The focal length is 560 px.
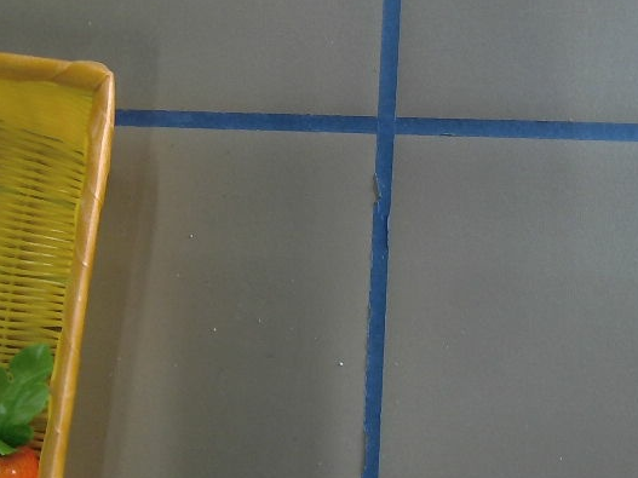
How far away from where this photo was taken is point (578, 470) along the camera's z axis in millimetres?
321

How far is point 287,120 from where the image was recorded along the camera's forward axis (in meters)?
0.330

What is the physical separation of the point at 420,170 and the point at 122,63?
18.9 centimetres

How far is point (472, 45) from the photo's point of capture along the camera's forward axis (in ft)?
1.038

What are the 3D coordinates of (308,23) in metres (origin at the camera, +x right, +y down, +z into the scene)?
(-0.006, -0.127, 0.326)

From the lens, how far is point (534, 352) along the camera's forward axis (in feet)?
1.052

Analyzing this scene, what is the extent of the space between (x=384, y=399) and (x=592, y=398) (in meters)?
0.120

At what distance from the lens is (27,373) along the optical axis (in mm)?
329

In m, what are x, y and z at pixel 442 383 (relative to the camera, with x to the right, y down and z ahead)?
(0.072, 0.084, 0.327)

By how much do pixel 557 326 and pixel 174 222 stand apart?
0.232 meters

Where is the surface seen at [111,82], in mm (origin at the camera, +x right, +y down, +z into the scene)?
(-101, -76, 276)

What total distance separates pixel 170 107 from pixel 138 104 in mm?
19

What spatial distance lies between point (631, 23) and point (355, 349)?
24.5 cm

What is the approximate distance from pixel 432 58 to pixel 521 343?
0.173m

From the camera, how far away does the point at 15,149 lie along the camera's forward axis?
339 mm

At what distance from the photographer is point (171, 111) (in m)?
0.337

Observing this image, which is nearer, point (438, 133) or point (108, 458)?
point (438, 133)

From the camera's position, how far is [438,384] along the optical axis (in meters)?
0.328

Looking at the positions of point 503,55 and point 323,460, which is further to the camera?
point 323,460

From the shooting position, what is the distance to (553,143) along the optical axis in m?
0.314
